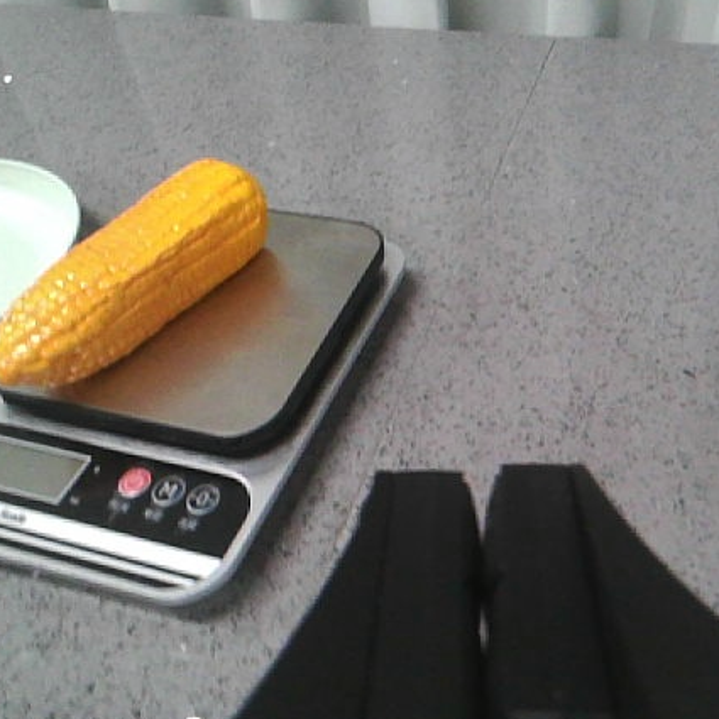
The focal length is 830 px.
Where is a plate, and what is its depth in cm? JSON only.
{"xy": [2, 219], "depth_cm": 47.8}
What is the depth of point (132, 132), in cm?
57.1
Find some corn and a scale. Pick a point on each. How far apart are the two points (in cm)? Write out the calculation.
Corn: pixel (198, 227), depth ~ 35.1 cm
Scale: pixel (131, 481), depth ~ 31.5 cm
Offset across the image ~ 10.0 cm
Depth offset = 35.1 - 31.5 = 3.6 cm
Distance = sqrt(offset across the image**2 + depth offset**2) = sqrt(10.0**2 + 3.6**2) = 10.6 cm
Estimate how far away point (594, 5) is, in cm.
65.3
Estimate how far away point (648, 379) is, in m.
0.37
